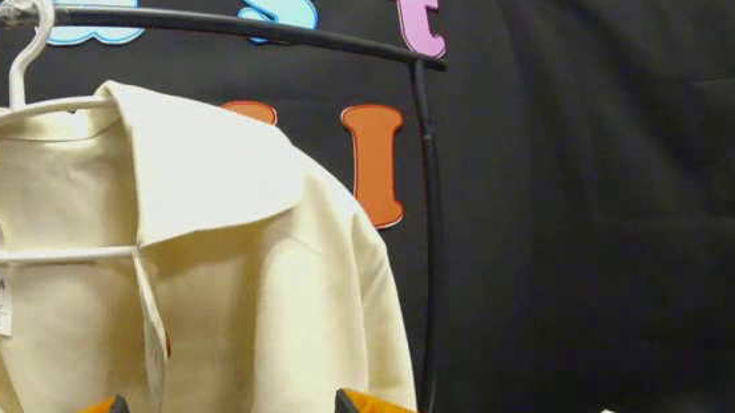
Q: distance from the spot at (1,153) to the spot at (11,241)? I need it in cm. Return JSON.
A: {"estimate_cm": 6.8}
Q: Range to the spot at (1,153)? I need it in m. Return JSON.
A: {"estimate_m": 0.196}
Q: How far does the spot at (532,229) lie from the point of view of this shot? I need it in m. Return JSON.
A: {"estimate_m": 1.343}
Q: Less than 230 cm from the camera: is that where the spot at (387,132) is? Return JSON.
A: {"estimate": true}
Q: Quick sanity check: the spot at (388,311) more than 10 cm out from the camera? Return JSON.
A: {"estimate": true}
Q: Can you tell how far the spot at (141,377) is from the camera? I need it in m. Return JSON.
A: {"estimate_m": 0.223}
